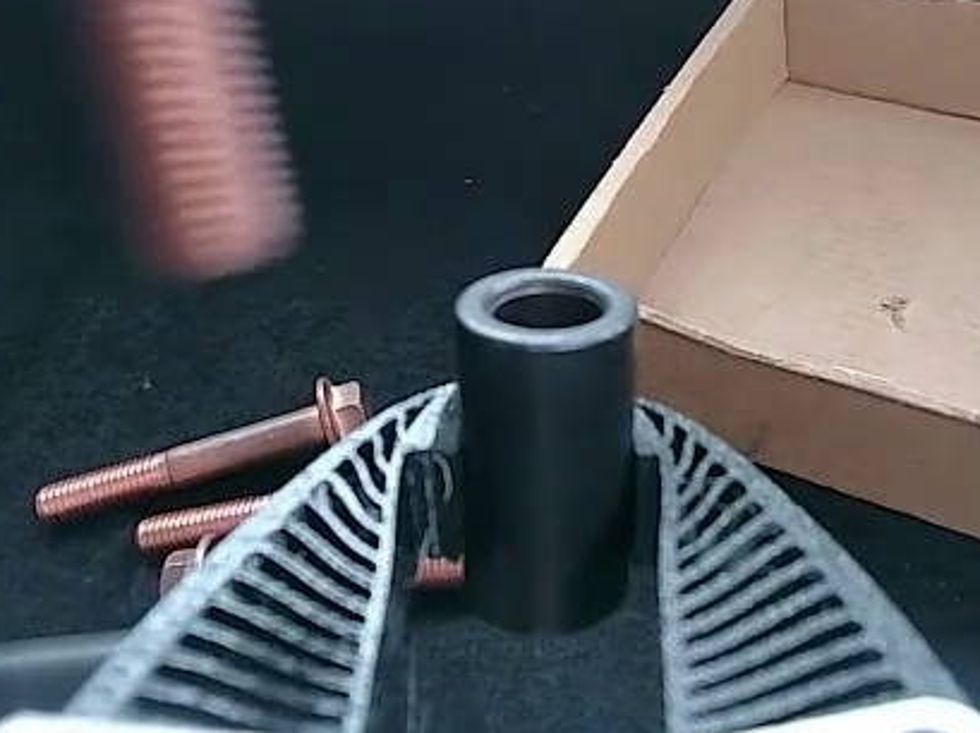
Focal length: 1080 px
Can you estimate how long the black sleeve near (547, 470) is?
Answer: 4.0 cm
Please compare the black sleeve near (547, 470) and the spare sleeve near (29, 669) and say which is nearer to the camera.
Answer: the black sleeve
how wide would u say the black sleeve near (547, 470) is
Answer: 1.9 cm
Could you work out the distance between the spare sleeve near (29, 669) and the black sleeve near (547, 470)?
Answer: 14.9 cm
